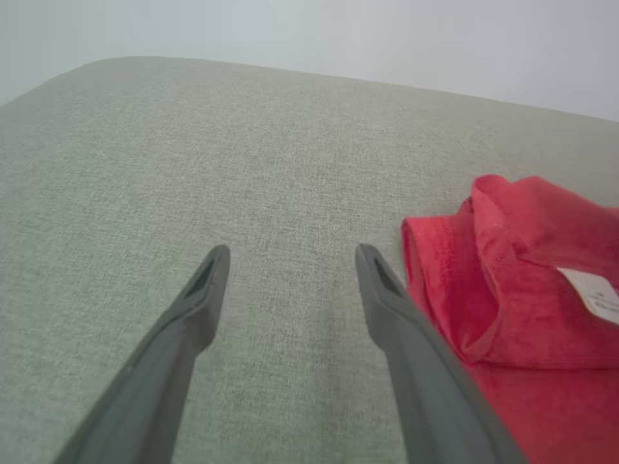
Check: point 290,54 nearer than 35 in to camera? Yep
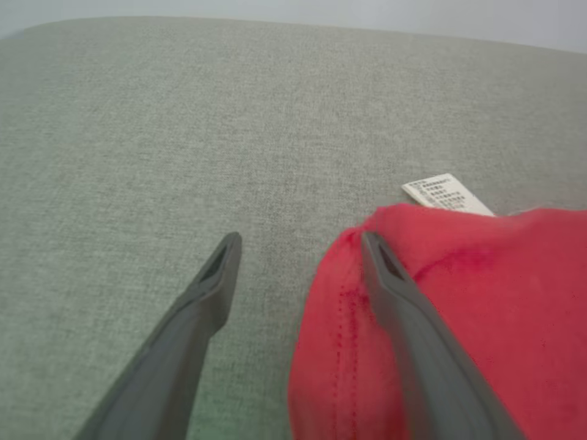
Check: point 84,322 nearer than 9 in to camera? Yep
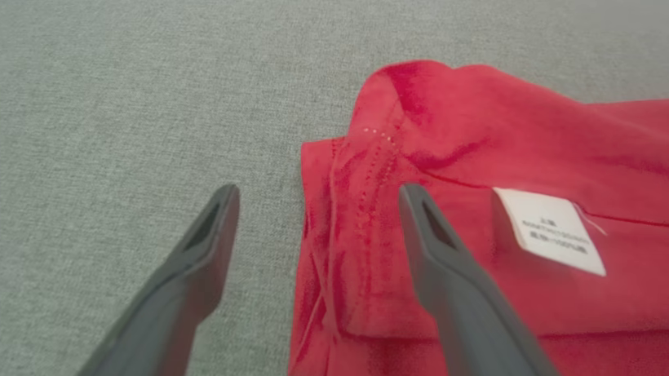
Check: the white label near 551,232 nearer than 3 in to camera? Nope
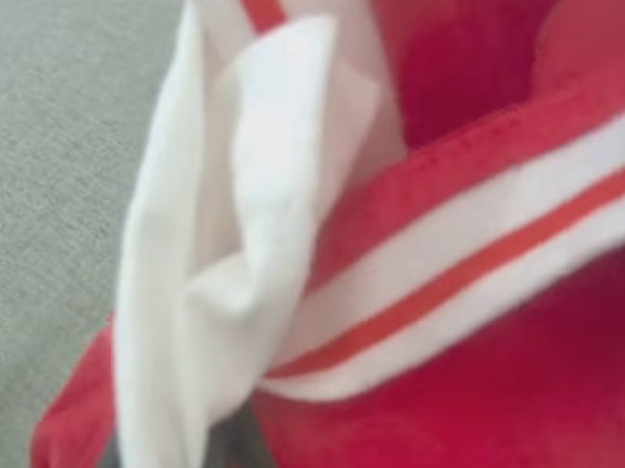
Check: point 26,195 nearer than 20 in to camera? Yep
